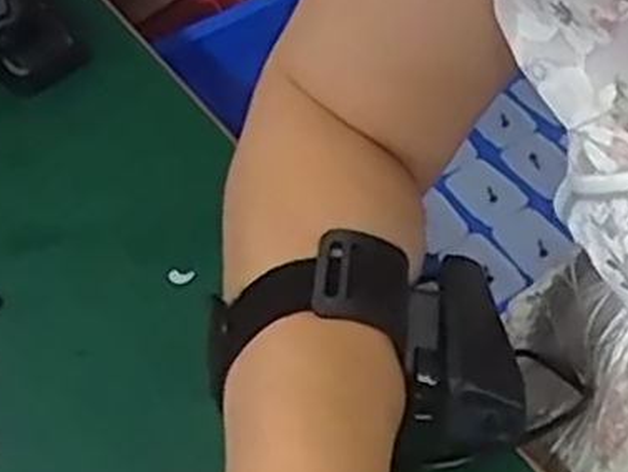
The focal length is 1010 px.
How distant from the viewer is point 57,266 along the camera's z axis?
0.45 metres

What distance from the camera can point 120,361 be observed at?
0.41 m

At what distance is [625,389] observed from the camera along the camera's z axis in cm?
36.5

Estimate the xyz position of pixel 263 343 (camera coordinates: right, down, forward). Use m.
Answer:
(-0.015, 0.033, 0.318)

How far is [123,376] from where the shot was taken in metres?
0.41

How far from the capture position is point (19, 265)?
1.470 feet

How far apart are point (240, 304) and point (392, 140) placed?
0.08 metres

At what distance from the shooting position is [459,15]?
0.32 meters

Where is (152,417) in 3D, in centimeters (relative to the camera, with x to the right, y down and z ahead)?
(-6.1, 7.0, 40.2)

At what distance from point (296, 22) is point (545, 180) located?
45.6 centimetres

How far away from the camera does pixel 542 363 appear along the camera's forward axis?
418 mm

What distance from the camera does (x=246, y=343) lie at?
0.32 m

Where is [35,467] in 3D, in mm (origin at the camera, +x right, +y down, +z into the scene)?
(-101, 85, 390)

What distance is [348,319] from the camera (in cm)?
31.5
